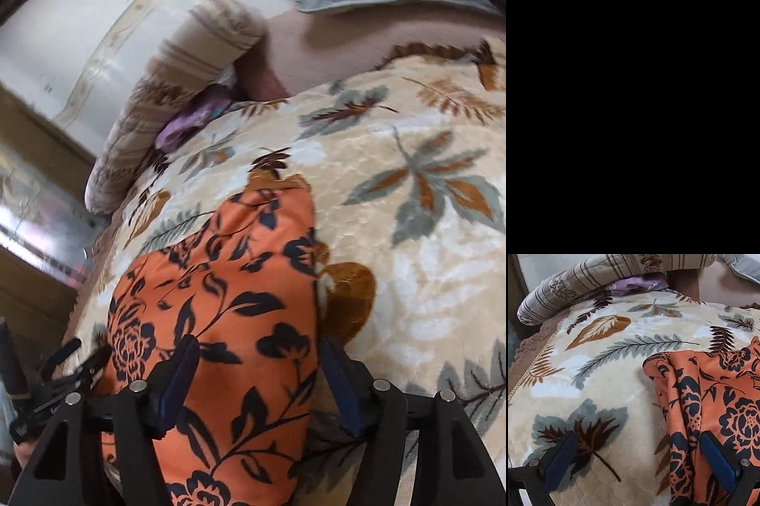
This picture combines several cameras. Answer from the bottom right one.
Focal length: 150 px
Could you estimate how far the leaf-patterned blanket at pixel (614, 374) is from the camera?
0.231 m
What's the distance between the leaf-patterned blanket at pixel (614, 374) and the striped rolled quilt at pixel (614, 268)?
0.334 m
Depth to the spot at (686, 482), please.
0.085 m
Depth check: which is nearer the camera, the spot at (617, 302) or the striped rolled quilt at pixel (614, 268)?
the striped rolled quilt at pixel (614, 268)
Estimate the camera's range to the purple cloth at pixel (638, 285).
0.393 m
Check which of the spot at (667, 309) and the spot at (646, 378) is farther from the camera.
the spot at (667, 309)
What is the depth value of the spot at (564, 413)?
0.192 m
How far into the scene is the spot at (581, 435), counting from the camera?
0.162 m
